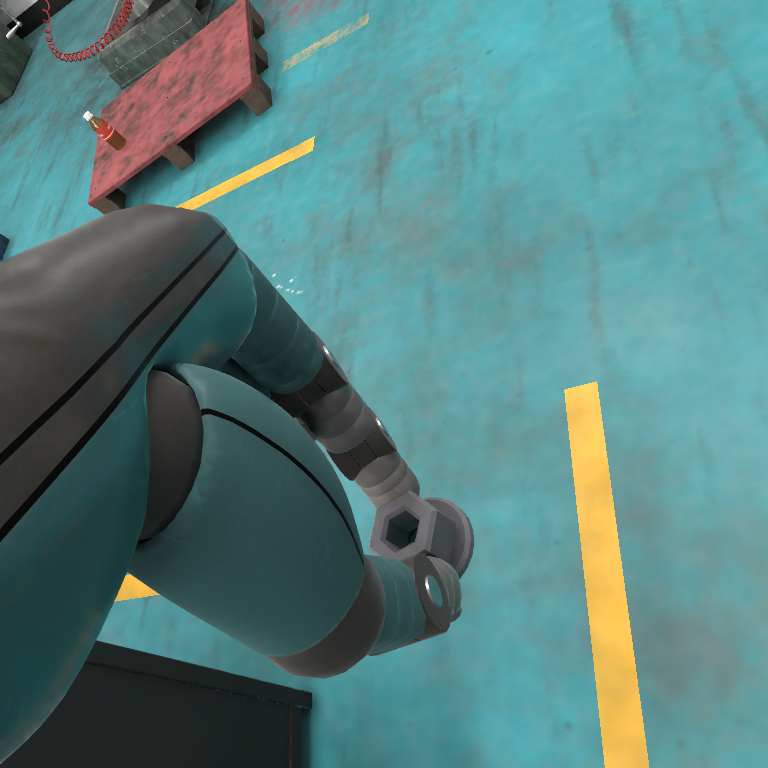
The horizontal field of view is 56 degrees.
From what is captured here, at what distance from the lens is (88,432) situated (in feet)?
0.234

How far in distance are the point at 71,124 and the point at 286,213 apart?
2272 mm

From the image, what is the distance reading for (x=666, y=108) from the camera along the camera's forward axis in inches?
69.67

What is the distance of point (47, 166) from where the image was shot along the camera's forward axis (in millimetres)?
3925

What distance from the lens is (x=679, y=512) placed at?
131.7cm

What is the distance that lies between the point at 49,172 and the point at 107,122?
69.9 centimetres

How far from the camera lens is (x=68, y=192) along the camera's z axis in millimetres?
3594

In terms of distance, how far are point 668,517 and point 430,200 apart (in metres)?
1.151

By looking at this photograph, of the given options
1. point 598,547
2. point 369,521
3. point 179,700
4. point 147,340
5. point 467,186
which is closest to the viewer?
point 147,340

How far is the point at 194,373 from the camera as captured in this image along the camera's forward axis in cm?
9.4

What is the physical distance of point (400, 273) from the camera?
79.28 inches

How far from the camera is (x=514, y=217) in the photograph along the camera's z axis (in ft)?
6.158

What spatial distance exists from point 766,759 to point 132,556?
128.9 centimetres

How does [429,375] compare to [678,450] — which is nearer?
[678,450]

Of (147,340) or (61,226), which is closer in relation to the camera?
(147,340)

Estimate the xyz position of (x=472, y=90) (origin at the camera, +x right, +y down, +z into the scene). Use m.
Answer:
(0.270, -0.895, 2.217)

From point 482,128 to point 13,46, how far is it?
435.5cm

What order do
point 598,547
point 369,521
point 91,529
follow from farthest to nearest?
point 369,521
point 598,547
point 91,529

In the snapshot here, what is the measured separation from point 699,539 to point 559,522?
0.260 meters

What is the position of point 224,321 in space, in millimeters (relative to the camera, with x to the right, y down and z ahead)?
(-25, -10, 115)

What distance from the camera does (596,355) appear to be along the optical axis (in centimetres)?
155.9

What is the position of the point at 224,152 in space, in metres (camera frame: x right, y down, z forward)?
(-0.637, -0.924, 2.901)

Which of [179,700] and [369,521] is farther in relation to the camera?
[369,521]
